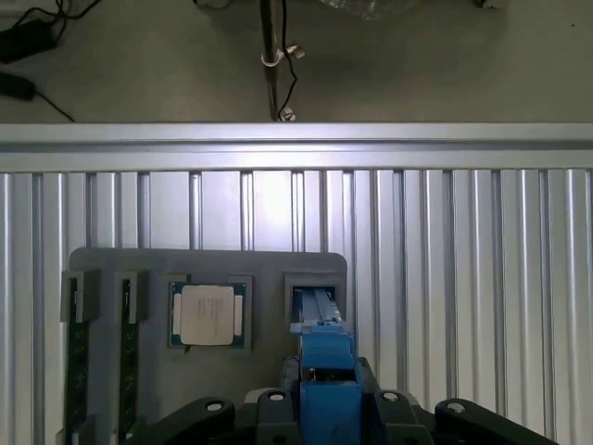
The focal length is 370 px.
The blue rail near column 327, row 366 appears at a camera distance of 124 millimetres.
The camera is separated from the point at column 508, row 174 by 294 millimetres.
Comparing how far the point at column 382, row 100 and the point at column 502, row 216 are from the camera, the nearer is the point at column 502, row 216.
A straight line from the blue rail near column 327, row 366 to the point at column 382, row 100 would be 1148 millimetres long.
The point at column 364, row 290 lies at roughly 286 millimetres from the camera.
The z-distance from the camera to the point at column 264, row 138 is 284 millimetres.
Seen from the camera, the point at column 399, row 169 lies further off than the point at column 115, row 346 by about 54 millimetres.
